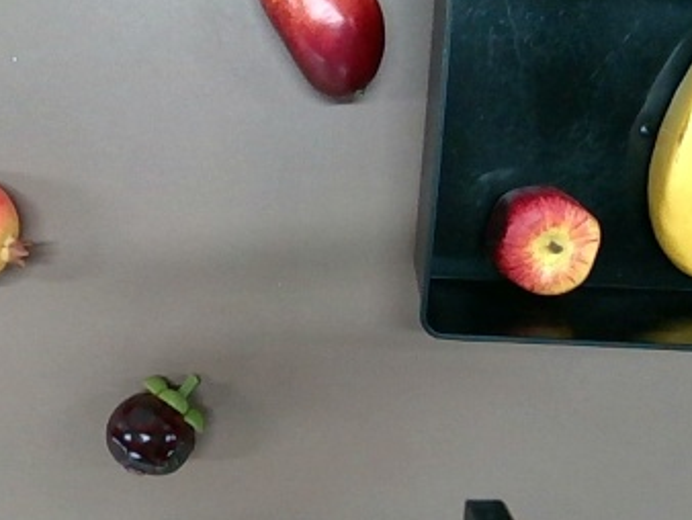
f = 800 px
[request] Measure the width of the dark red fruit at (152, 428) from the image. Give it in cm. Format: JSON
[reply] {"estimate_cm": 6.6}
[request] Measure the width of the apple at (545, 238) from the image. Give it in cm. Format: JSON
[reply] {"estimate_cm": 7.0}
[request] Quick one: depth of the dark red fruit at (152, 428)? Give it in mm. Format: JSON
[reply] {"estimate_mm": 535}
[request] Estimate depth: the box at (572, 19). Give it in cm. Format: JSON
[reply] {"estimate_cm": 52.6}
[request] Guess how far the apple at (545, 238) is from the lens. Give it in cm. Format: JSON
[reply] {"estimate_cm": 49.0}
